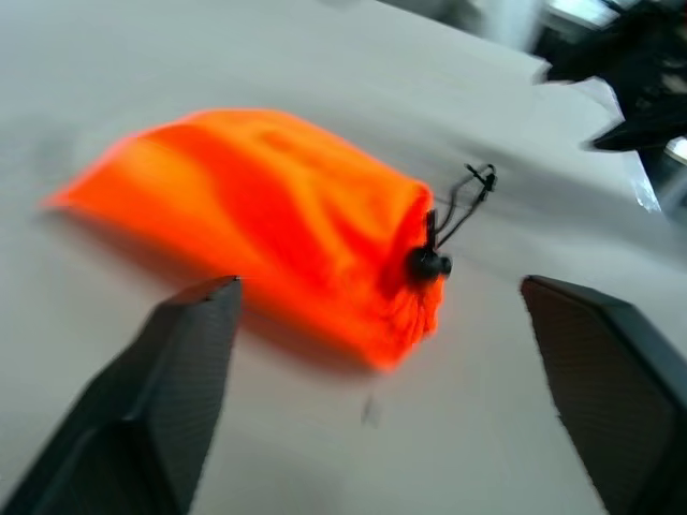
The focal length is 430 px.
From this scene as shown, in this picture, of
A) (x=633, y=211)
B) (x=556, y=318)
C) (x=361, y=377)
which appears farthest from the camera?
(x=633, y=211)

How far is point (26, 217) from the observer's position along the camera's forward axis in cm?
18.5

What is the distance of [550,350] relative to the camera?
0.089 metres

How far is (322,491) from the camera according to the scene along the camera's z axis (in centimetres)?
12.0

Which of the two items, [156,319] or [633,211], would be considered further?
[633,211]

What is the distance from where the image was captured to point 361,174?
21.1 centimetres

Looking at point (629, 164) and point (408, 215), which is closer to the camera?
point (408, 215)

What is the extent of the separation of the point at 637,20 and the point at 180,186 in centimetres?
30.8

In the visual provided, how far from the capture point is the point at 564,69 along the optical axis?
0.310 m

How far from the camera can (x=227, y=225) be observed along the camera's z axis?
0.570 feet

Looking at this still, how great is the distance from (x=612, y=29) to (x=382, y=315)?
27.4 cm

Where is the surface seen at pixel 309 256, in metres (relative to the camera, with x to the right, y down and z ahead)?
(-0.014, -0.001, 0.169)

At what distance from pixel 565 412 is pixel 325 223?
0.387 feet

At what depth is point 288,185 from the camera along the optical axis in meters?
0.185

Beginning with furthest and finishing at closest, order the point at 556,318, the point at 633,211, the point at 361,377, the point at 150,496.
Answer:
1. the point at 633,211
2. the point at 361,377
3. the point at 556,318
4. the point at 150,496

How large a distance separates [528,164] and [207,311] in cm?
32.2

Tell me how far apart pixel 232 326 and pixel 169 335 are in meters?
0.029

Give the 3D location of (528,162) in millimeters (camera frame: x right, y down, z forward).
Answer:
(148, -78, 340)

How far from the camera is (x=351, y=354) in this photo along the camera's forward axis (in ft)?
0.564

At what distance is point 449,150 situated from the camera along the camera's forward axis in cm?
32.0

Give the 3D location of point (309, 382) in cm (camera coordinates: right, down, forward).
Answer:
(-1.3, 4.6, 15.8)

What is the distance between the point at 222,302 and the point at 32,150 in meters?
0.199

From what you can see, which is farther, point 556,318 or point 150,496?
point 556,318
